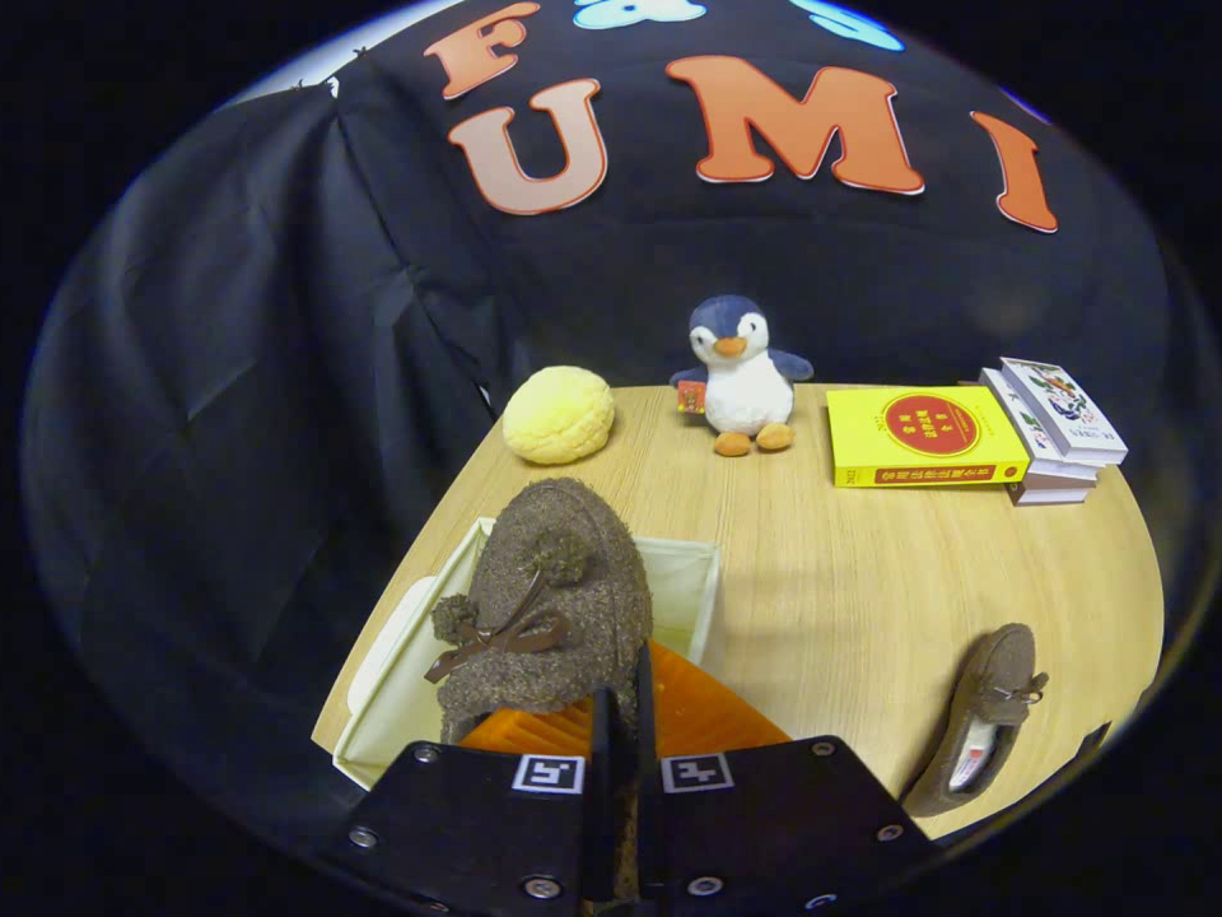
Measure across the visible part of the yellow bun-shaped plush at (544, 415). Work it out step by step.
True span: about 15.2 cm
Opposite edges: (503, 415), (614, 415)
Span in pixels = 614 - 503 = 111 px
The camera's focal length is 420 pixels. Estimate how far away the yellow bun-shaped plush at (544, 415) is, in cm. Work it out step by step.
Depth = focal length * true span / span in pixels = 420 * 15.2 / 111 = 57.5 cm
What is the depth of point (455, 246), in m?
0.71
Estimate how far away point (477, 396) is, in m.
0.97
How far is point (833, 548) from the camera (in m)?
0.40
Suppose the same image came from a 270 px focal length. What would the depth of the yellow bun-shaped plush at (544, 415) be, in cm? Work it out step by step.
Depth = focal length * true span / span in pixels = 270 * 15.2 / 111 = 37.0 cm
